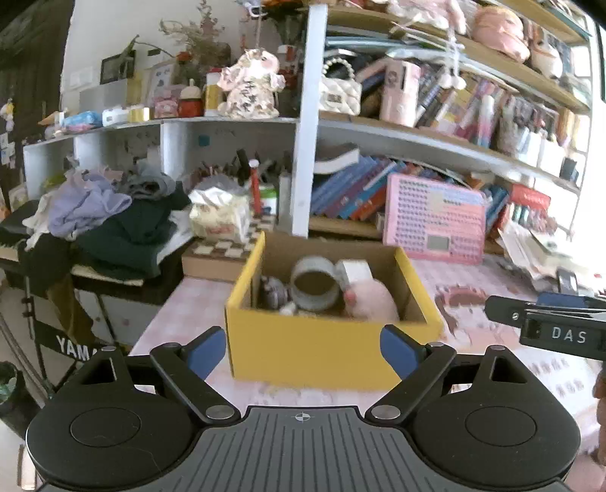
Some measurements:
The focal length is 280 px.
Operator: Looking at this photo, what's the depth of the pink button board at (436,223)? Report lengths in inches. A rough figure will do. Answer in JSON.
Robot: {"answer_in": 28}
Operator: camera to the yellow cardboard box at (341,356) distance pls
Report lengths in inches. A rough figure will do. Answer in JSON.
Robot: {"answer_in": 12}
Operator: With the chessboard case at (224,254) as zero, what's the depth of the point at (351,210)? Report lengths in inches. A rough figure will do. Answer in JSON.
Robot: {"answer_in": 10}
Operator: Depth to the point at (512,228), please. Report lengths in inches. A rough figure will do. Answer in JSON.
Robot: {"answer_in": 30}
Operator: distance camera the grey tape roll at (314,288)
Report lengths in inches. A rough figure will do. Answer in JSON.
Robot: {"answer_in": 19}
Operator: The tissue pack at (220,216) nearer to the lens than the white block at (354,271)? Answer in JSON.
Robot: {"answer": false}
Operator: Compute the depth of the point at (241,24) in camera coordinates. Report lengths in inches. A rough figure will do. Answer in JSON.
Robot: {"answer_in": 25}
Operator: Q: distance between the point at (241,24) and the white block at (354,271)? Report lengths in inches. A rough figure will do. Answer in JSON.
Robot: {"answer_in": 33}
